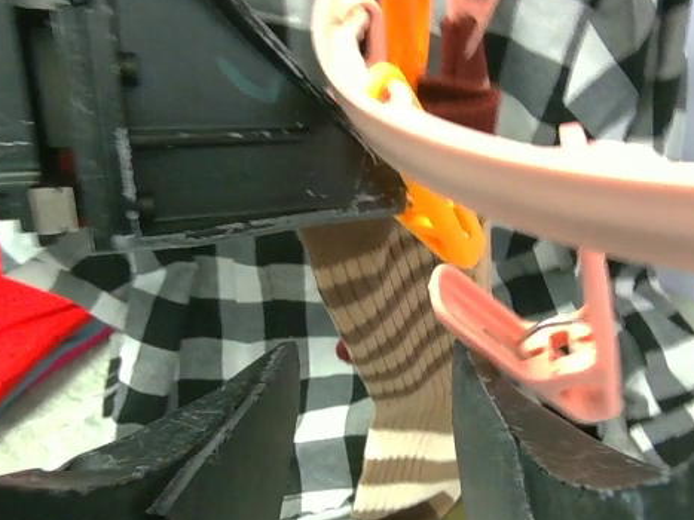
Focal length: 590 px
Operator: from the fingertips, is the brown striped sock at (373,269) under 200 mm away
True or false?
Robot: True
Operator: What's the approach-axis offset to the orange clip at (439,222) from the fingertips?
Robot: Approximately 48 mm
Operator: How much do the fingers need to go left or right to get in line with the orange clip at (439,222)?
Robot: Right: 19 mm
